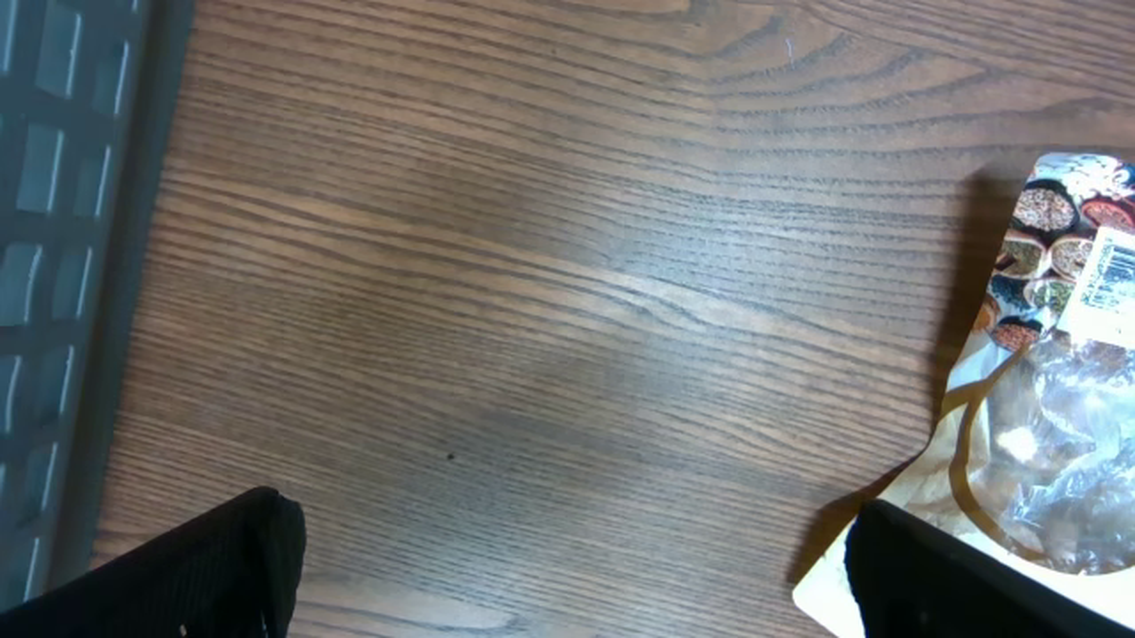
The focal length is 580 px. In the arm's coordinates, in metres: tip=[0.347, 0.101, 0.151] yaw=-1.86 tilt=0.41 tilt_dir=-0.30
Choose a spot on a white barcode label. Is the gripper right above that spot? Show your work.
White barcode label: at (1096, 316)
Spot straight below the gripper: (566, 381)
Offset right in the image ≈ 0.190 m
Offset up in the image ≈ 0.032 m
Image right, in the arm's axes = (cos(yaw), sin(yaw)) = (cos(-1.86), sin(-1.86)) = (-0.285, -0.958)
Image up, in the arm's axes = (-sin(yaw), cos(yaw)) = (0.958, -0.285)
Move = offset right × image right + offset up × image up = 0.190 × (-0.285, -0.958) + 0.032 × (0.958, -0.285) = (-0.023, -0.191) m
New position = tip + move = (0.347, 0.101) + (-0.023, -0.191) = (0.324, -0.090) m
Length of the move = √((-0.023)² + (-0.191)²) = 0.192 m
Lined up (within 0.02 m)? 0.192 ≥ 0.02, so no
